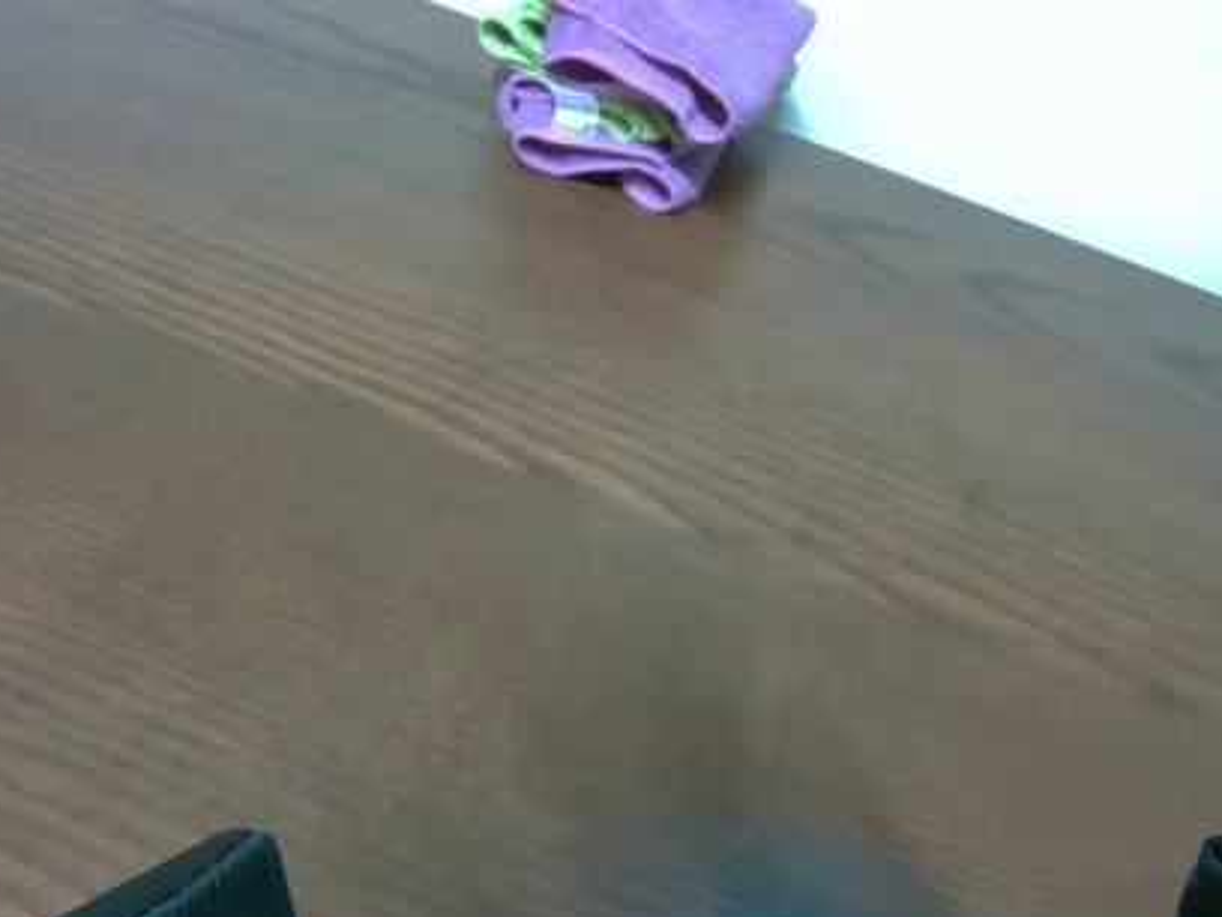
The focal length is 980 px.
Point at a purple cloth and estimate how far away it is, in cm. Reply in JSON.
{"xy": [663, 175], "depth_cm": 45.7}
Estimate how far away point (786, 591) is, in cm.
31.9
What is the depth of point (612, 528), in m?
0.318
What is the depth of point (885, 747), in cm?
28.6
